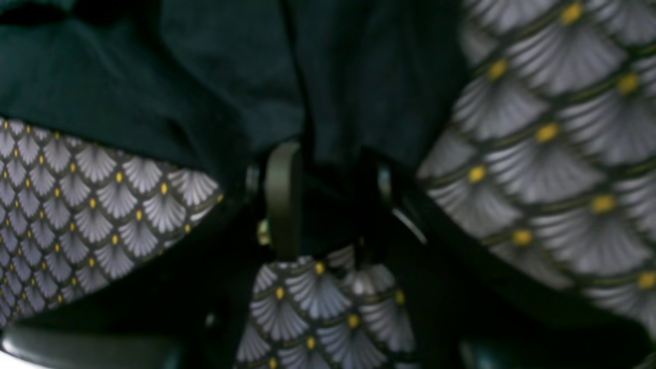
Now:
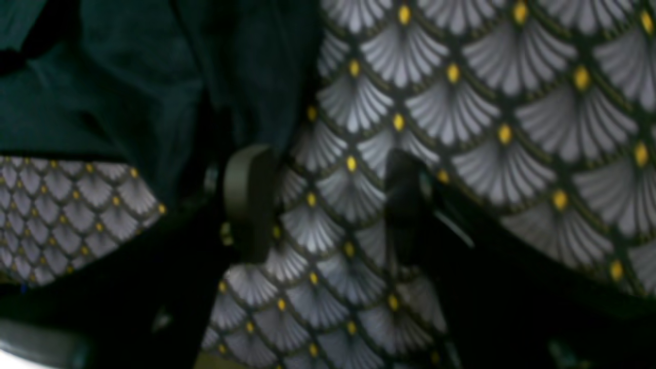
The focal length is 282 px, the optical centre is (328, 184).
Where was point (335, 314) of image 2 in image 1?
out of view
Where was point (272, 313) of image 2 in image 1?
out of view
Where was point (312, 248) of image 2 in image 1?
out of view
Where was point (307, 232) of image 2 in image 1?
out of view
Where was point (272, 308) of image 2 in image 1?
out of view
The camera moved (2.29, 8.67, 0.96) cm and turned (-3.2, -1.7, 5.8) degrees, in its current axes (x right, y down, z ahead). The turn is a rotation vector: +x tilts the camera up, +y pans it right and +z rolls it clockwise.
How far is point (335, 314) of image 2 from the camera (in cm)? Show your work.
Same point in image 1: out of view, so can't triangulate
Depth ≈ 13.8 cm
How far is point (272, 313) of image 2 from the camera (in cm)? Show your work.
Same point in image 1: out of view, so can't triangulate
Depth ≈ 15.1 cm
